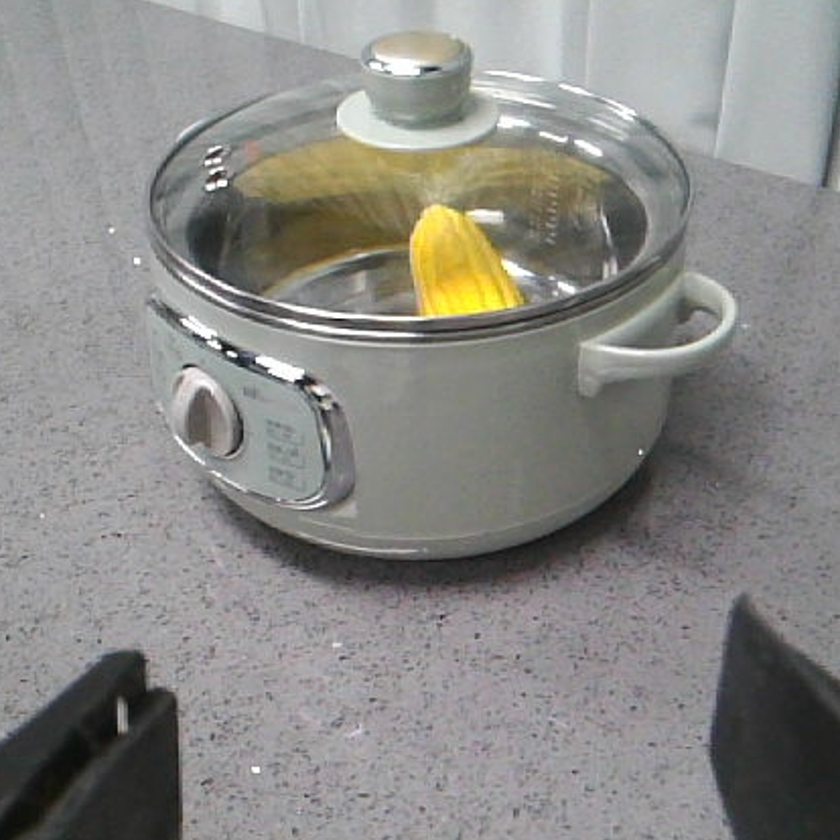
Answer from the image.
Q: What distance is the pot side handle from the camera at (mm)? A rough figure will do. Just the number.
A: 374
Q: Shift the hand to face the round metal knob located at [414, 70]: how much over and up or down (mm)? A rough figure will do. Just the number. Use signs: + is right and down.
A: [-7, -69]
Q: What's the distance to the round metal knob located at [414, 70] from the camera position (mm)? A rough figure will do. Just the number.
A: 397
Q: how far forward must the claw go to be level with the yellow corn
[mm] A rough figure will do. Just the number.
A: 364
Q: Relative to the gripper, how far over to the left or right is the yellow corn (mm)? A rough figure will do. Just the number. Positive means right.
A: 13
Q: left or right of the gripper, the pot side handle?
A: right
